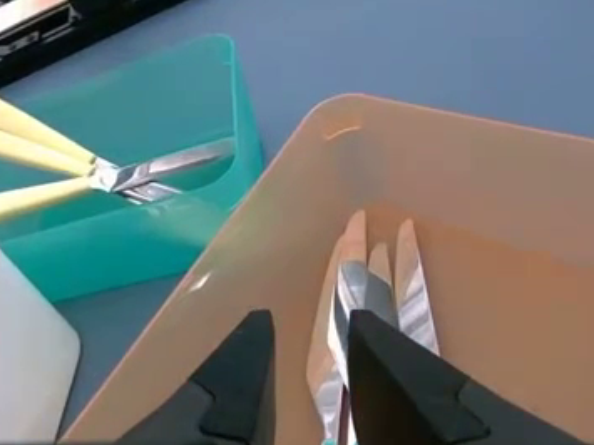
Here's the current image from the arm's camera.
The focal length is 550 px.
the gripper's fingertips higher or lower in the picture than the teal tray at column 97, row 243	Lower
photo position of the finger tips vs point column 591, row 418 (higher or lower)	Higher
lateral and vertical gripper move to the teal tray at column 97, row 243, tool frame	Left 9.3 centimetres, down 4.0 centimetres
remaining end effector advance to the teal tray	17.8 centimetres
